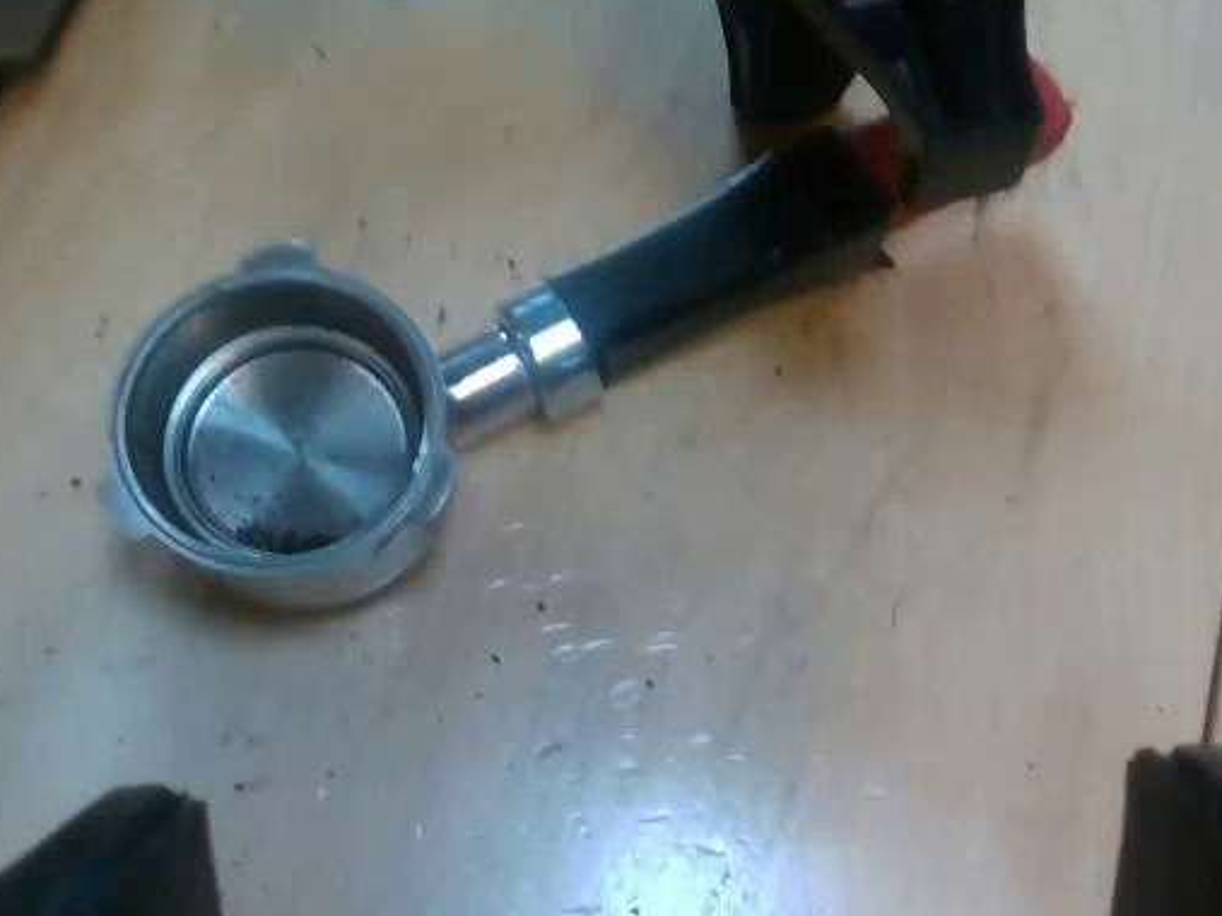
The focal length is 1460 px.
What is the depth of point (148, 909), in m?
0.104
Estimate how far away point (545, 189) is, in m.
0.325
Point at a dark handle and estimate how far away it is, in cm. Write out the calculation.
Location: (801, 220)
Opposite edges: (582, 329), (873, 183)
Span in pixels = sqrt((873 - 582)^2 + (329 - 183)^2) = 326 px
Actual span ≈ 6.8 cm
Depth = focal length * actual span / span in pixels = 1460 * 6.8 / 326 = 30.5 cm
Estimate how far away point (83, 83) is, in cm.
32.6
